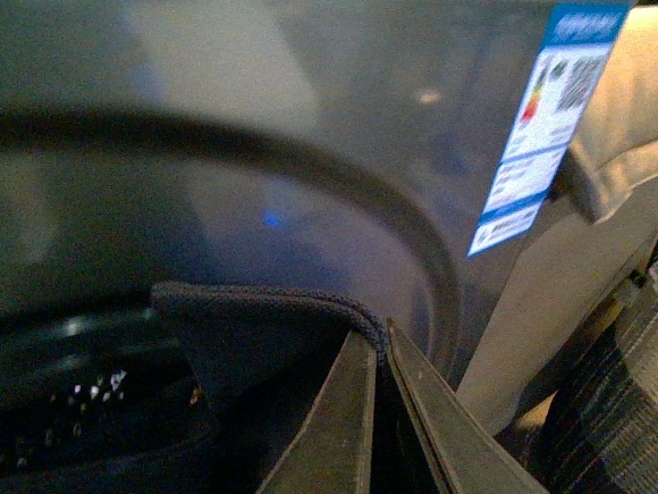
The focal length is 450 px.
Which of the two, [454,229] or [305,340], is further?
[454,229]

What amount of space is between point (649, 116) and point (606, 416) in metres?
0.496

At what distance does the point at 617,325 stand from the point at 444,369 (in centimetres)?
47.1

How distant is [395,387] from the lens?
0.079 metres

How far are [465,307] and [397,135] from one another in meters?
0.159

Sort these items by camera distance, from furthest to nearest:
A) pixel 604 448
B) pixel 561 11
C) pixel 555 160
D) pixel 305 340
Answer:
pixel 604 448 → pixel 555 160 → pixel 561 11 → pixel 305 340

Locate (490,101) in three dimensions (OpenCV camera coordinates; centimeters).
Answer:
(6.8, -6.1, 18.9)

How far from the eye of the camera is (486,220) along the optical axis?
0.244 metres

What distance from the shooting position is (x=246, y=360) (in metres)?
0.113

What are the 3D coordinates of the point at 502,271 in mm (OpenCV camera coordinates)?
(112, 16, 295)

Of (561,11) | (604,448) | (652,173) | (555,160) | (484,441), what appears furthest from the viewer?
(604,448)

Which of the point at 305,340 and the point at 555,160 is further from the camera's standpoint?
the point at 555,160

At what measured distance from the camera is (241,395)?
4.80 inches

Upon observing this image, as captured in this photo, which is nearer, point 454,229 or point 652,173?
point 454,229

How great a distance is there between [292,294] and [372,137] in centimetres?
8.4

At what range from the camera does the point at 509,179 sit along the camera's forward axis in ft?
0.767

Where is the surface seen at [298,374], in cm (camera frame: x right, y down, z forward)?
(-0.7, 3.1, 11.2)

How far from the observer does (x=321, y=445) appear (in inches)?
2.47

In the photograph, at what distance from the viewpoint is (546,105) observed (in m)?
0.213

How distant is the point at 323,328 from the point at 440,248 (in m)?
0.148

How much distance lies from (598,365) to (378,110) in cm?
69.7

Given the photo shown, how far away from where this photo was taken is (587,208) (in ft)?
1.017

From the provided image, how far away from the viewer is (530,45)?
0.597 ft
